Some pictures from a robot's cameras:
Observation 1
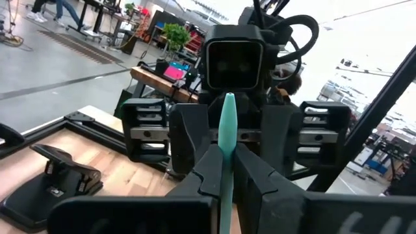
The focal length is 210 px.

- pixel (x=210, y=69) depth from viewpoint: 0.2 m
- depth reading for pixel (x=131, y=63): 4.8 m
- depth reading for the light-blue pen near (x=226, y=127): 0.1 m
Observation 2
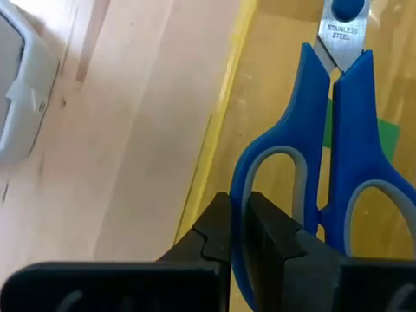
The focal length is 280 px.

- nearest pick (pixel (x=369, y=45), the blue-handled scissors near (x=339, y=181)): The blue-handled scissors near (x=339, y=181)
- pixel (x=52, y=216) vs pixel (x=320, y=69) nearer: Pixel (x=320, y=69)
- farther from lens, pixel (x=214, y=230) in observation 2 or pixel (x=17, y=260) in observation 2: Pixel (x=17, y=260) in observation 2
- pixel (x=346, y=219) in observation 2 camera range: 0.1 m
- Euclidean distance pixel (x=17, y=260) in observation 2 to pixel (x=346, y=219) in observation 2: 0.2 m
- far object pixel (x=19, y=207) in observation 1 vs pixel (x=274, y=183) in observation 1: Pixel (x=19, y=207) in observation 1
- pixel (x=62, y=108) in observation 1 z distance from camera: 2.2 m
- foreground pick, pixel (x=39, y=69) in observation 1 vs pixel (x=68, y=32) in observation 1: Pixel (x=39, y=69) in observation 1
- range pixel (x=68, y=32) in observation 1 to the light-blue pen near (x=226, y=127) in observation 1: 6.0 m
